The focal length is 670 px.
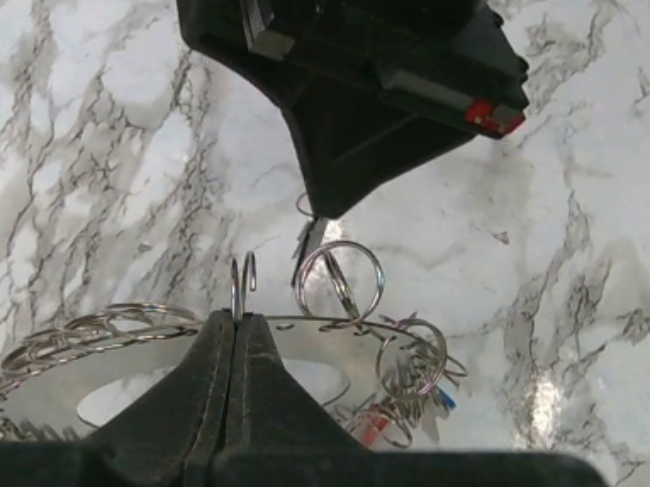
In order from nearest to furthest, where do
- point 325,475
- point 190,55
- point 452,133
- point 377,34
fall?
point 325,475 < point 377,34 < point 452,133 < point 190,55

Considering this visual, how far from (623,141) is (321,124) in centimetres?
22.9

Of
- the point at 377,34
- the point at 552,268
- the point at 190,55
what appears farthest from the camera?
the point at 190,55

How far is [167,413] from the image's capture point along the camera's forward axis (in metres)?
0.089

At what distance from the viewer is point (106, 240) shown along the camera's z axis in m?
0.338

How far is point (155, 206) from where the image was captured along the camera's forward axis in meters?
0.348

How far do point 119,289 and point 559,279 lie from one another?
21.9cm

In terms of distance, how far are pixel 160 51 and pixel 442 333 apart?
0.759ft

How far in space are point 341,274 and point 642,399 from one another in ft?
0.489

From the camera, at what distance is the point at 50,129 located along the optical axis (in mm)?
366

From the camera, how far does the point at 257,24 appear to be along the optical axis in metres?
0.147

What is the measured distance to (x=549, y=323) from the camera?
1.083 ft

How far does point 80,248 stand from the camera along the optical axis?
336mm

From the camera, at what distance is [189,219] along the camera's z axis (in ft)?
1.134

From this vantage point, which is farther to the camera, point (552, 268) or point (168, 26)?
point (168, 26)

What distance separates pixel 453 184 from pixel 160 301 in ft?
0.543

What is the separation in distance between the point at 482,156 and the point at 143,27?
0.710 ft

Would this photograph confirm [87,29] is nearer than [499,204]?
No

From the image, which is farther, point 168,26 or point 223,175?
point 168,26

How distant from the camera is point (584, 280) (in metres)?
0.341

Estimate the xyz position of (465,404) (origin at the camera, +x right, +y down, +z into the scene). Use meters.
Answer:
(0.064, 0.074, 0.312)

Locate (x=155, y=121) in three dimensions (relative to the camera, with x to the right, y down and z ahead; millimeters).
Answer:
(-96, -69, 371)

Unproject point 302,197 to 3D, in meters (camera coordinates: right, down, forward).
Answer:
(-0.012, -0.024, 0.354)
